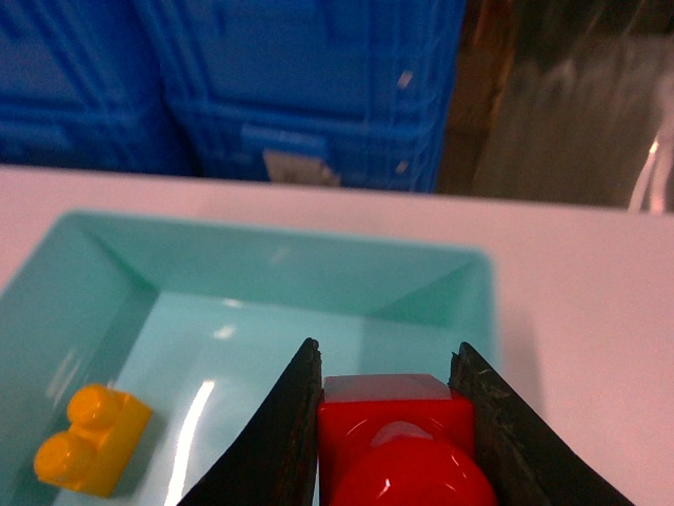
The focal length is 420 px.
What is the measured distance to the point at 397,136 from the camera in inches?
17.16

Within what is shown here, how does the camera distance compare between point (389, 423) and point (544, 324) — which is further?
point (544, 324)

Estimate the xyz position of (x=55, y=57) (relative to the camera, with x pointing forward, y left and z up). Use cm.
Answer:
(42.9, 29.1, 20.9)

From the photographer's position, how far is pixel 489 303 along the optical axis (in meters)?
0.250

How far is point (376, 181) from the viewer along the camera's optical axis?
1.629 ft

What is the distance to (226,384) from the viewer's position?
1.083 ft

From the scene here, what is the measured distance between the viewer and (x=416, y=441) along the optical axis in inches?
2.74

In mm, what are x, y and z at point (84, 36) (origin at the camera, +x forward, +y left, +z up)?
(406, 247, 218)

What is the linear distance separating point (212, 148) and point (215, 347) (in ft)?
0.944

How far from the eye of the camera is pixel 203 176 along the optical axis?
23.89 inches

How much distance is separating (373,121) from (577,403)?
314 mm

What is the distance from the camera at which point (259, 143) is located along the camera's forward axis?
18.94 inches

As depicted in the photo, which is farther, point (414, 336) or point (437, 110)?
point (437, 110)

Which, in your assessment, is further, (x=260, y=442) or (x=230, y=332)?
(x=230, y=332)

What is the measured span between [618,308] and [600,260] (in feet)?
0.160

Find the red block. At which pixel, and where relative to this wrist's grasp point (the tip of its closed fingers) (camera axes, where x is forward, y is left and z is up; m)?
[395,444], offset (-0.032, 0.000, -0.007)

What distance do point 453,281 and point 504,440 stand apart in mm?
228

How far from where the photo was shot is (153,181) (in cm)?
47.6
